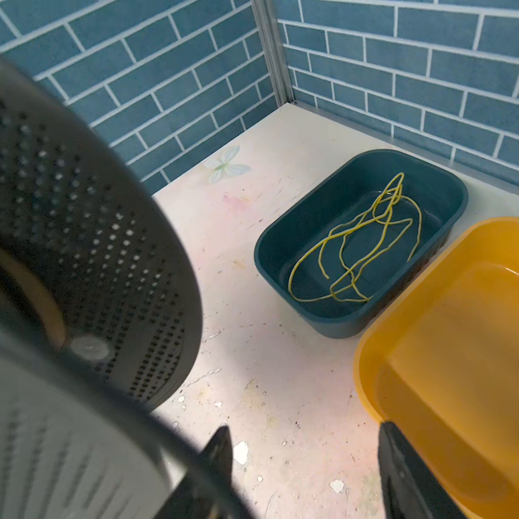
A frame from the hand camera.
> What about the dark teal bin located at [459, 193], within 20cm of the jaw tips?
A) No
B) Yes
A
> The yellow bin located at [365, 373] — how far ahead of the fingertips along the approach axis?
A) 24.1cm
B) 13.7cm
B
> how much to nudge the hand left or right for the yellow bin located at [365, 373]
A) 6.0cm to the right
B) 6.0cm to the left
A
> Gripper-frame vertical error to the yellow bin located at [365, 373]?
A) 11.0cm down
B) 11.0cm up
A
